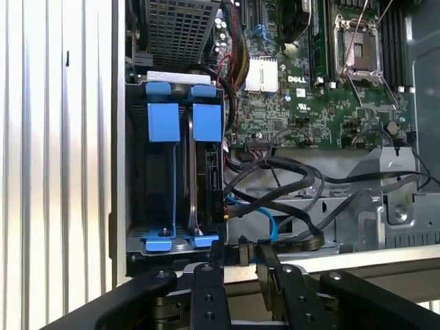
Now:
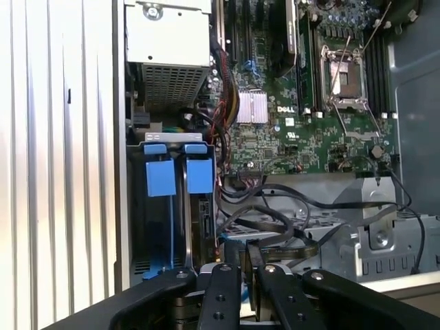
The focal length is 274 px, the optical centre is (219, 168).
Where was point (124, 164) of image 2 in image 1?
[122, 100]
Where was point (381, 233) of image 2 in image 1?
[400, 207]
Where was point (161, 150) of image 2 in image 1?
[165, 90]
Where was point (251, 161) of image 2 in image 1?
[259, 132]
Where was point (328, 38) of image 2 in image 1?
[342, 7]
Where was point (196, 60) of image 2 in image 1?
out of view
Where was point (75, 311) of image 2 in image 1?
[69, 285]
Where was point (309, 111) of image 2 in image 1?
[321, 81]
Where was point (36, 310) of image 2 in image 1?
[27, 283]
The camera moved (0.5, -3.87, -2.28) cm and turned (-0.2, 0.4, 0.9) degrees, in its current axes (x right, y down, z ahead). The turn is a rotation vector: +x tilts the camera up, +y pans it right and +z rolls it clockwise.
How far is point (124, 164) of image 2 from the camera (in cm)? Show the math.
In image 1: (122, 100)
Lens distortion: small
Corrected for the turn = (122, 100) rotated by (0.2, -0.4, -0.9) degrees = (119, 100)
Shift in y = 100 - 164 = -64 px
Pixels from centre = 100 - 168 = -68 px
Depth = (focal length × move down - pixels from centre × move ahead) / shift = (274 × (-3.87) - (-68) × (-2.28)) / (-64) = (-1060.38 - 155.04) / (-64) = -1215.42 / (-64) = 19.0 cm
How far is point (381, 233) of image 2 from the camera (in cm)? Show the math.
In image 1: (400, 207)
Lens distortion: small
Corrected for the turn = (400, 207) rotated by (0.2, -0.4, -0.9) degrees = (398, 203)
Shift in y = 203 - 233 = -30 px
Pixels from centre = 203 - 168 = 35 px
Depth = (focal length × move down - pixels from centre × move ahead) / shift = (274 × (-3.87) - 35 × (-2.28)) / (-30) = (-1060.38 - (-79.8)) / (-30) = -980.58 / (-30) = 32.7 cm
